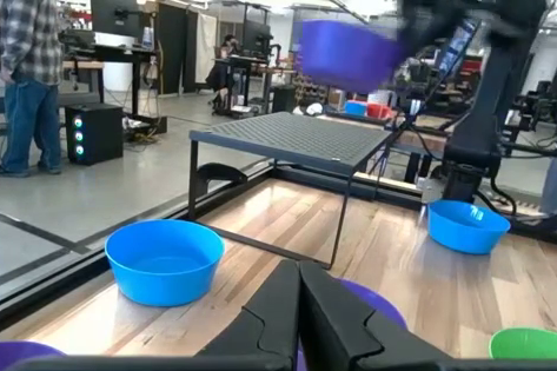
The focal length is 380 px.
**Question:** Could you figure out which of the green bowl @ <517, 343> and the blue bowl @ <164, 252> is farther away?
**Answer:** blue bowl

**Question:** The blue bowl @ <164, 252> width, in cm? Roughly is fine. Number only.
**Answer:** 10

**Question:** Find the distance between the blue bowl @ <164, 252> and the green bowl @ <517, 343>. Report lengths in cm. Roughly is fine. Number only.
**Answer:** 35

